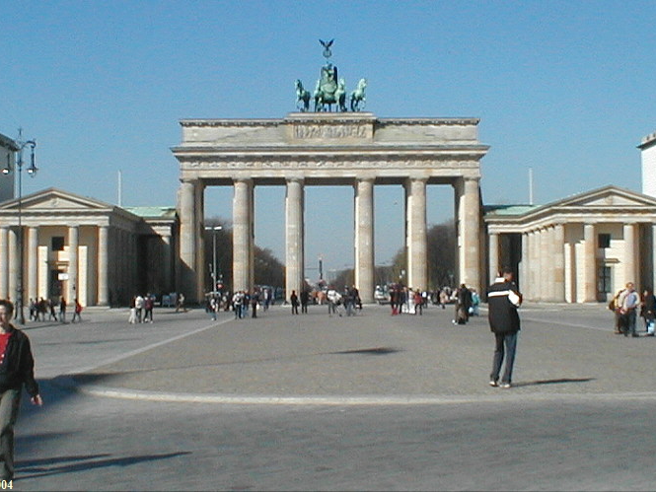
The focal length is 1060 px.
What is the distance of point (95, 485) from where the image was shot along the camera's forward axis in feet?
30.8

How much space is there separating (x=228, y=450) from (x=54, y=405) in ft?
19.0

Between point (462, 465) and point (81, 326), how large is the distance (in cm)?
4324

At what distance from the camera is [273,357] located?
2470 centimetres

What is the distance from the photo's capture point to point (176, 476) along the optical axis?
9.64 meters

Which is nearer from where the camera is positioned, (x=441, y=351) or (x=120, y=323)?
(x=441, y=351)

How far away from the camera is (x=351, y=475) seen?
948 centimetres

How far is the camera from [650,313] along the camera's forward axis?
35120mm

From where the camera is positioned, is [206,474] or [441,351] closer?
[206,474]

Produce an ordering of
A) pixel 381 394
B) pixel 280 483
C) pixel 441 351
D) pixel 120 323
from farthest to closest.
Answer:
pixel 120 323, pixel 441 351, pixel 381 394, pixel 280 483

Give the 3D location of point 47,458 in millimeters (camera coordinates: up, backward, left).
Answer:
(-2192, -10923, 2882)

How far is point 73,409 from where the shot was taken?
15541 mm

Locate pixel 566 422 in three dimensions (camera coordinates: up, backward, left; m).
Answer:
(-2.13, -12.83, -2.89)

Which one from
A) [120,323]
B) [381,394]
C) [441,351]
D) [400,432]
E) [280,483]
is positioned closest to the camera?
[280,483]

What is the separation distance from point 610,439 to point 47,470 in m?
5.74

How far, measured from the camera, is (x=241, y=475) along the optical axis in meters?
9.62

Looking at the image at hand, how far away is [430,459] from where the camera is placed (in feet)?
33.4

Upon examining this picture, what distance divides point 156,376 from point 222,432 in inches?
297

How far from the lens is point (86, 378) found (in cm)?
1944

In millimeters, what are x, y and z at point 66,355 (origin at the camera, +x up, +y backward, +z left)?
(-2909, -28206, 6943)

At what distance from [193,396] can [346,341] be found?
48.9 feet

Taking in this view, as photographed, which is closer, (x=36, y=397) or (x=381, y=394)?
(x=36, y=397)

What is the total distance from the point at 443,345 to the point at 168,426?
1615 centimetres
